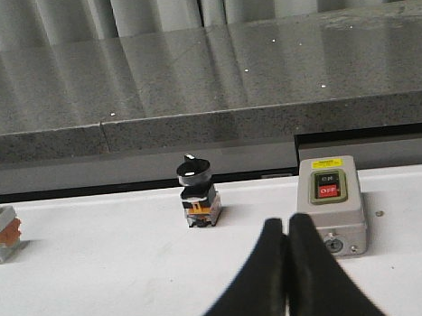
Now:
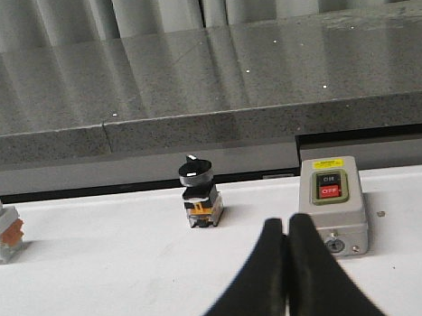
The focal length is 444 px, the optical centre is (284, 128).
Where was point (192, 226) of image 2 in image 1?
[190, 225]
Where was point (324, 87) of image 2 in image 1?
[323, 86]
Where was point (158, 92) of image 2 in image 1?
[156, 91]
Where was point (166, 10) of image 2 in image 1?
[165, 9]
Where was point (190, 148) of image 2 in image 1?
[188, 148]
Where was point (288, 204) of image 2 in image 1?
[287, 204]
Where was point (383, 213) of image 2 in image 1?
[382, 213]
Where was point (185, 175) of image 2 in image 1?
[183, 175]
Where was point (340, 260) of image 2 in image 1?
[339, 260]
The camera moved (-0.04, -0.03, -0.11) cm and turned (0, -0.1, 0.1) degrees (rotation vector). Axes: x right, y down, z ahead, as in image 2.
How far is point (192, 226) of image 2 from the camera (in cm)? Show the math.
Match in image 1: (190, 225)
Lens distortion: small
With the camera's turn undone = (190, 225) rotated by (0, 0.1, -0.1) degrees = (191, 225)
Disparity in x = 191 - 192 = -1 px, too small to triangulate
Depth ≈ 47.0 cm
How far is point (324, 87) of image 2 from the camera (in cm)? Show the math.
Match in image 1: (323, 86)
Lens distortion: small
With the camera's turn undone = (323, 86) rotated by (0, 0.1, -0.1) degrees = (324, 86)
Disparity in y = 86 - 87 = -1 px, too small to triangulate
Depth ≈ 54.3 cm
